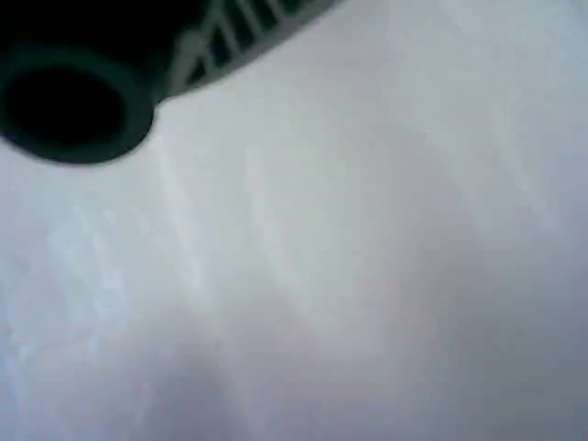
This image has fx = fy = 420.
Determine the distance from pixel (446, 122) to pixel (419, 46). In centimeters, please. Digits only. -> 3.4
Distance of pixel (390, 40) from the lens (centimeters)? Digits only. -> 16.4
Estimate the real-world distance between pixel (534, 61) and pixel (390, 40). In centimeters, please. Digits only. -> 5.7
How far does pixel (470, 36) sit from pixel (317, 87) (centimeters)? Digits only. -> 6.1
